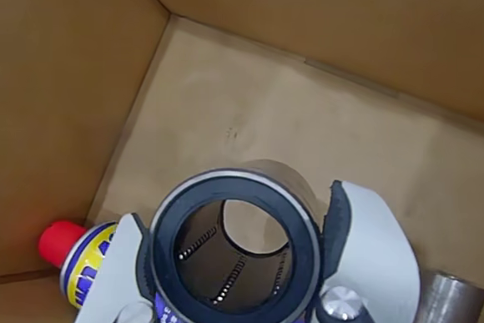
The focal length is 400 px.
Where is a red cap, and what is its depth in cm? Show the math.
Position in the image: (63, 243)
Edge pixels: (44, 261), (71, 221)
Span in the image = √((71 − 44)² + (261 − 221)²) = 48 px
Real span ≈ 3.2 cm
Distance = focal length × real span ÷ span in the image = 400 × 3.2 ÷ 48 = 26.7 cm
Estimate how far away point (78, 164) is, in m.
0.279
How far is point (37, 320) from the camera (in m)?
0.238
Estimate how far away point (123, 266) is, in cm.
10.4
